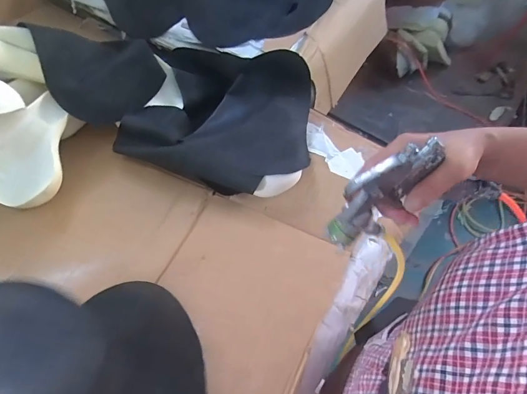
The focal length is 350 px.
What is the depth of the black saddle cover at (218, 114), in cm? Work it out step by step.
Endpoints: (119, 121), (307, 120)
Real span: about 39.6 cm
Apparent span = sqrt((307 - 119)^2 + (121 - 120)^2) = 188 px
Depth = focal length * real span / apparent span = 350 * 39.6 / 188 = 73.7 cm
